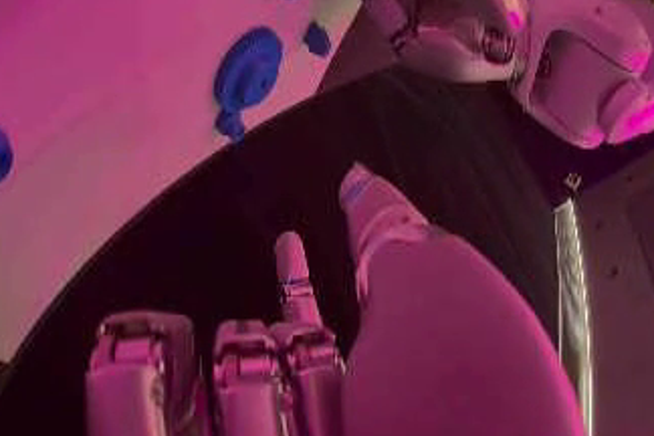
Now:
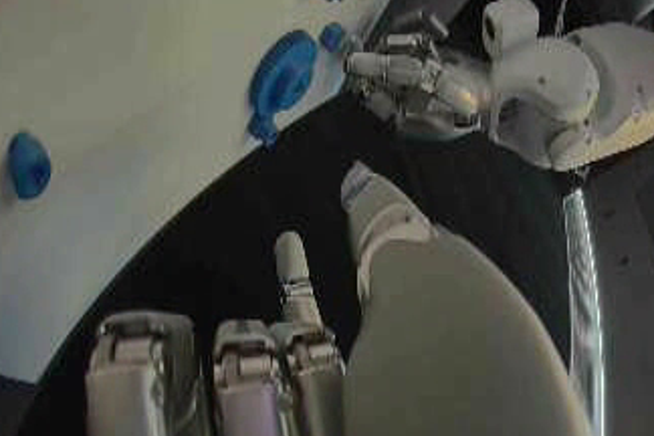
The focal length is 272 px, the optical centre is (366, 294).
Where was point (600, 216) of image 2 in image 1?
[590, 228]
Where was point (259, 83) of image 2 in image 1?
[223, 79]
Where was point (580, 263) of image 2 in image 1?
[570, 272]
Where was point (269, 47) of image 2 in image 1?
[232, 42]
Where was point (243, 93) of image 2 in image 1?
[208, 88]
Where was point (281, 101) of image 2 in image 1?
[247, 99]
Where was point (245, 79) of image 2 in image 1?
[209, 74]
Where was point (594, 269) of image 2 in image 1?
[584, 280]
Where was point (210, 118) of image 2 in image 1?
[175, 111]
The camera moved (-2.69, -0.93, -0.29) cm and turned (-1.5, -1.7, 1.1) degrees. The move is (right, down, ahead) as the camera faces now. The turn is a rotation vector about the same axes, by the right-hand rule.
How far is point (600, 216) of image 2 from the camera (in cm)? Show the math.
In image 1: (590, 228)
Lens distortion: too large to triangulate
Depth ≈ 168.8 cm
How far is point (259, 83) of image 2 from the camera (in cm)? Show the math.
In image 1: (223, 79)
Lens distortion: too large to triangulate
Depth ≈ 15.9 cm
